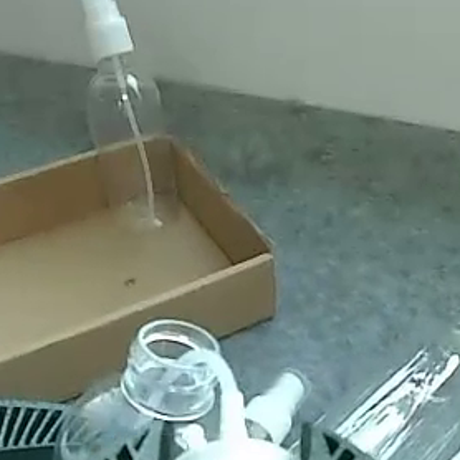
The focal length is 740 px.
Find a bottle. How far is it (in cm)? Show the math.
Position in the image: (124, 111)
Opposite edges: (86, 105), (158, 92)
Apparent size = sqrt((158 - 86)^2 + (105 - 92)^2) = 73 px
Actual size ≈ 3.9 cm
Depth = focal length * actual size / apparent size = 740 * 3.9 / 73 = 39.5 cm
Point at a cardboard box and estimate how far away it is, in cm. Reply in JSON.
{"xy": [47, 285], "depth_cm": 42.5}
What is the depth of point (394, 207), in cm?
45.5
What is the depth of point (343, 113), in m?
0.542
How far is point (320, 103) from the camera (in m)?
0.555
